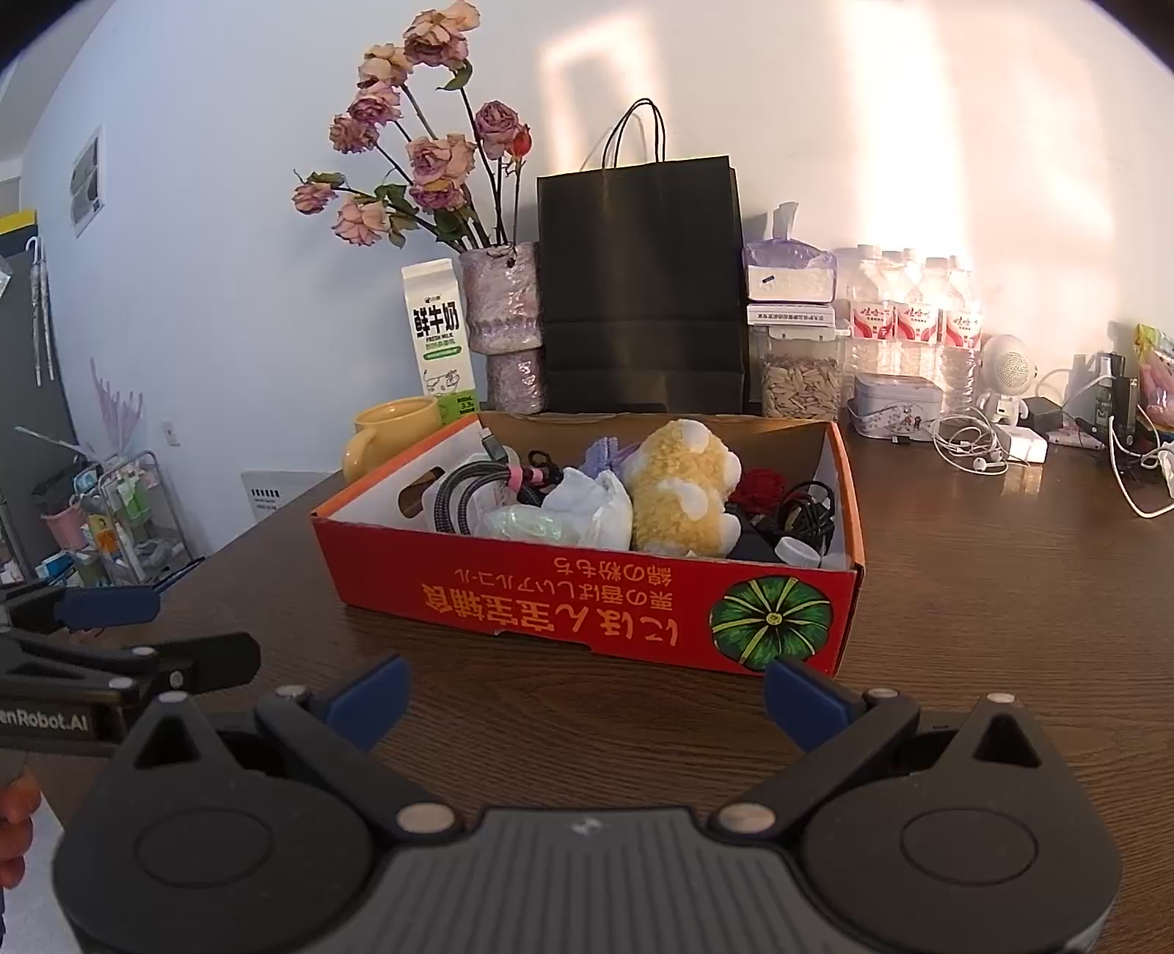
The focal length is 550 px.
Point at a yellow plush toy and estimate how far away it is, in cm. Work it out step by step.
Pixel: (682, 475)
Edge pixels: (625, 487), (733, 489)
Span in pixels = sqrt((733 - 625)**2 + (489 - 487)**2) = 108 px
Actual span ~ 6.6 cm
Distance = focal length * actual span / span in pixels = 550 * 6.6 / 108 = 33.6 cm
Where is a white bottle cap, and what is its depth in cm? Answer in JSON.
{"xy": [792, 551], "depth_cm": 31.6}
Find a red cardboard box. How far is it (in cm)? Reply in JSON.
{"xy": [706, 614], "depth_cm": 25.9}
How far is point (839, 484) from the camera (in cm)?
31.8
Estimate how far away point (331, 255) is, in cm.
85.9
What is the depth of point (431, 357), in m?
0.686
